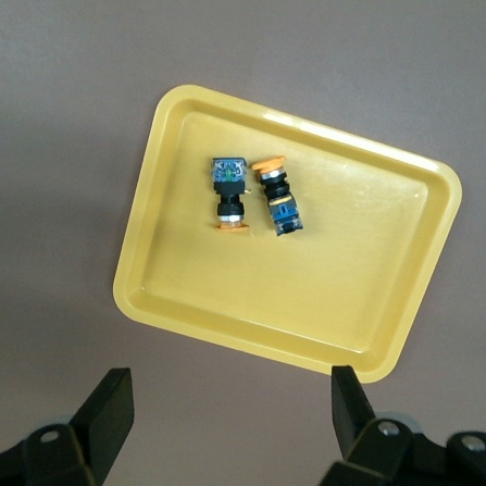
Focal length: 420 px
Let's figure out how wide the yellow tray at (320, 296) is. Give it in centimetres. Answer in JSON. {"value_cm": 33}
